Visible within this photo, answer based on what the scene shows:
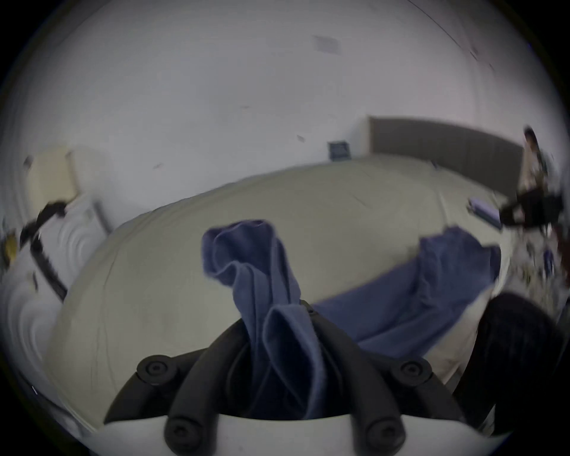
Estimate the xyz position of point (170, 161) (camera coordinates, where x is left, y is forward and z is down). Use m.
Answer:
(0.732, 0.858, -0.429)

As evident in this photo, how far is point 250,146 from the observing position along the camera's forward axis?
98.9 centimetres

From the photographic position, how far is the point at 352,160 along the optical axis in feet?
3.276

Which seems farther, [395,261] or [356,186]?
[356,186]

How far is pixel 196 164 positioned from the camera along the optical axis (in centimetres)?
92.9

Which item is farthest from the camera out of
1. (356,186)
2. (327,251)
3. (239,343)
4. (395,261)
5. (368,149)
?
(368,149)

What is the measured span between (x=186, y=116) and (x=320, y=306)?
3.846 ft

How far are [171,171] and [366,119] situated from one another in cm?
147.4

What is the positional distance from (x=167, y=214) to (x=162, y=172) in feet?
1.123

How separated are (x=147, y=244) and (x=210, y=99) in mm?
897

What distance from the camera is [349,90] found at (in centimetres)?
96.6

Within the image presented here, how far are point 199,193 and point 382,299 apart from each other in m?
1.129

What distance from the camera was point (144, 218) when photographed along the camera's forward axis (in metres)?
0.872

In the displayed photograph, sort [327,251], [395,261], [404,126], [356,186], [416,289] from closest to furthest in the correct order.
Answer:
[416,289] < [395,261] < [327,251] < [356,186] < [404,126]

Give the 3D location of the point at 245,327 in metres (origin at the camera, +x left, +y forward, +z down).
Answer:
(0.021, 0.078, 0.052)

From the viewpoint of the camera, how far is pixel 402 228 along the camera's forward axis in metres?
0.346

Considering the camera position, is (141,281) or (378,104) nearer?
(141,281)

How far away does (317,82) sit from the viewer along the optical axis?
0.891 meters

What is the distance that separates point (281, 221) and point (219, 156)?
0.768 meters

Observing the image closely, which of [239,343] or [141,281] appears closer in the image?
[239,343]

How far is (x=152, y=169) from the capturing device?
0.833 meters

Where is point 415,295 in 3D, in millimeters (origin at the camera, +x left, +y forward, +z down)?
(-184, 180, 94)

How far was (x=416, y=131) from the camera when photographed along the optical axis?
2.273ft
